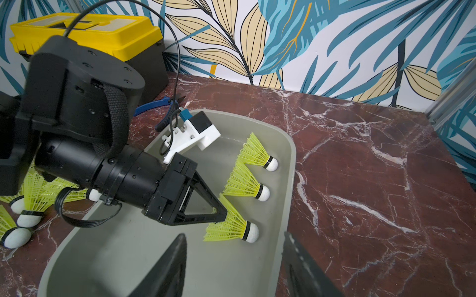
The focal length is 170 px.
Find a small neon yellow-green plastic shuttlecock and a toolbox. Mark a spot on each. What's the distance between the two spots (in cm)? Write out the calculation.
Small neon yellow-green plastic shuttlecock: at (243, 186), depth ≈ 28.5 cm
Toolbox: at (126, 36), depth ≈ 38.8 cm
Gap across the image ≈ 40.3 cm
Depth gap = 38.8 − 28.5 = 10.3 cm
Distance = √(gap across the image² + depth gap²) = √(40.3² + 10.3²) = 41.6 cm
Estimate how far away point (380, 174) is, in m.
0.336
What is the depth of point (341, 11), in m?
0.408
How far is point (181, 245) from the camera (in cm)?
8.4
